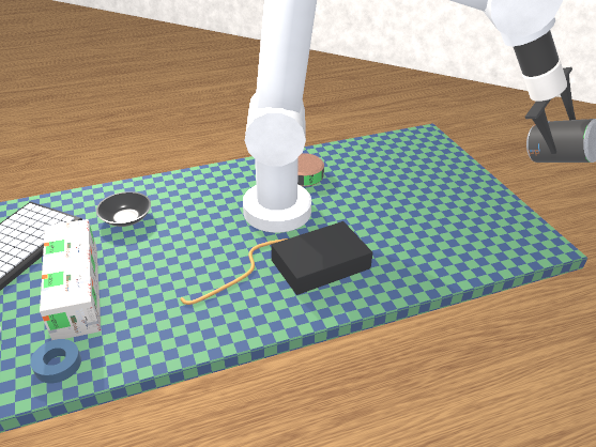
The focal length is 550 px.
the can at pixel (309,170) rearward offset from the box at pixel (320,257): 22.3 cm
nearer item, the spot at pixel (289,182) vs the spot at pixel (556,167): the spot at pixel (289,182)
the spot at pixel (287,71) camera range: 88.6 cm
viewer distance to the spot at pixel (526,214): 110.9 cm
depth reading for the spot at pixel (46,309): 79.7 cm
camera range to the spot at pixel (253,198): 108.1 cm
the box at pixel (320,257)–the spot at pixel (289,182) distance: 16.5 cm
